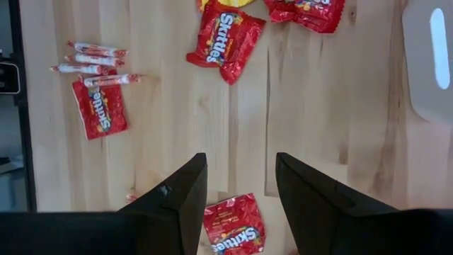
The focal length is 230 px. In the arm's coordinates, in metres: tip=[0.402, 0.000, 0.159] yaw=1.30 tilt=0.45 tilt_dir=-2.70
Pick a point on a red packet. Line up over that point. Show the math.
Red packet: pixel (233, 223)
Going straight down, the gripper lands at: (277, 139)
Gap right in the picture ≈ -0.048 m
Gap up in the picture ≈ -0.103 m
Picture right, in the arm's axes = (cos(yaw), sin(yaw)) = (cos(1.30), sin(1.30)) = (0.267, 0.964)
Picture up, in the arm's axes = (-sin(yaw), cos(yaw)) = (-0.964, 0.267)
Move = gap right × picture right + gap up × picture up = -0.048 × (0.267, 0.964) + (-0.103) × (-0.964, 0.267) = (0.086, -0.074) m
Target = tip + move = (0.402, 0.000) + (0.086, -0.074) = (0.488, -0.074) m
Length of the move = √(0.086² + (-0.074)²) = 0.113 m
Already lined up (within 0.02 m)? 0.113 ≥ 0.02, so no
